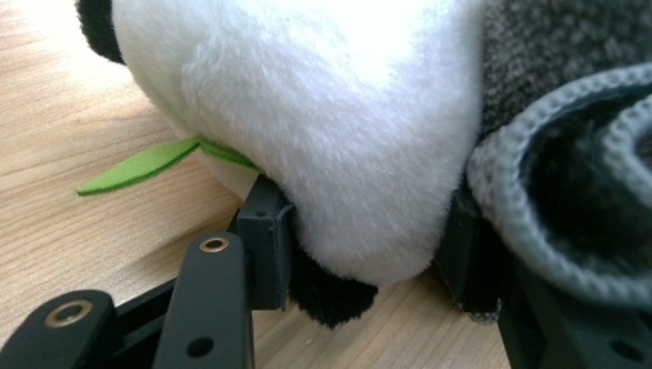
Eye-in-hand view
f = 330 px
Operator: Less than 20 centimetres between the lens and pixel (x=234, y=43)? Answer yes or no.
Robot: yes
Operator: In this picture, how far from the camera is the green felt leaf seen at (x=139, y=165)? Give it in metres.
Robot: 0.092 metres
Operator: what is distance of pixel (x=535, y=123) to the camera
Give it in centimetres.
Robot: 6.8 centimetres
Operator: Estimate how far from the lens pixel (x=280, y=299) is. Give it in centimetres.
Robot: 8.0 centimetres
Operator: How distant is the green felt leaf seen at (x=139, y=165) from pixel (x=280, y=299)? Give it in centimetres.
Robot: 5.4 centimetres
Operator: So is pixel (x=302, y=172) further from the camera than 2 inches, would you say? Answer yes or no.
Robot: yes
